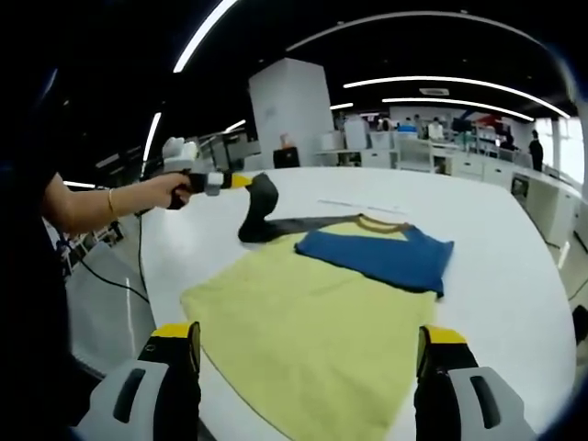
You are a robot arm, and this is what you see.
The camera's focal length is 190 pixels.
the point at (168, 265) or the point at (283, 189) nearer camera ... the point at (168, 265)
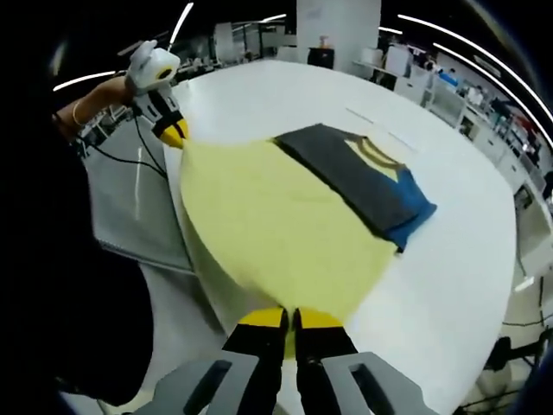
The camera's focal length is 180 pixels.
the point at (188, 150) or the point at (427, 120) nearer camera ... the point at (188, 150)
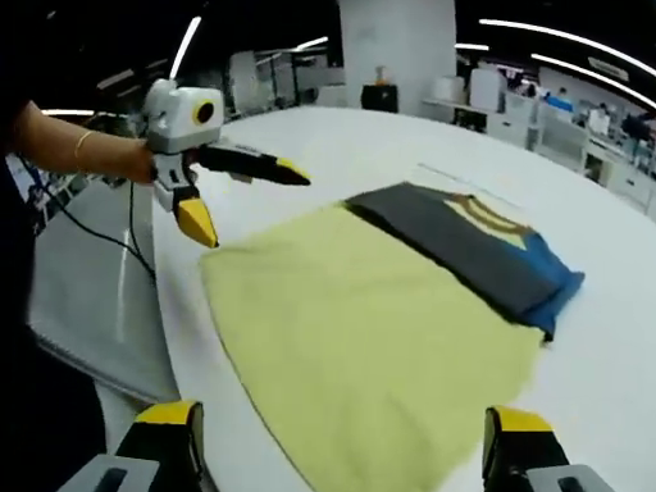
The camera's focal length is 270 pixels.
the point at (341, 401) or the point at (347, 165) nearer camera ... the point at (341, 401)
